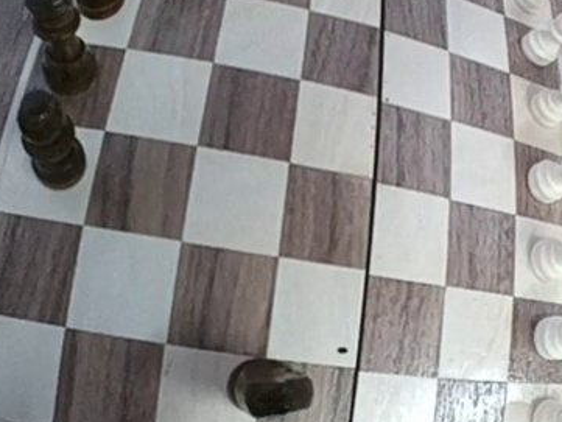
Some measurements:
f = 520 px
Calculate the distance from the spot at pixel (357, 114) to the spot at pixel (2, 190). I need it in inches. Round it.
5 inches or so.
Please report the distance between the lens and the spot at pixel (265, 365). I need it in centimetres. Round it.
About 14 centimetres.
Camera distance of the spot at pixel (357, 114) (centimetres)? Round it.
Around 18 centimetres.
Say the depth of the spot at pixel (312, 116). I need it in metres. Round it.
0.17 metres from the camera.
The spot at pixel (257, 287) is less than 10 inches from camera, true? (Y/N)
Y
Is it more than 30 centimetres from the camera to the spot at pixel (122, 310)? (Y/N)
N
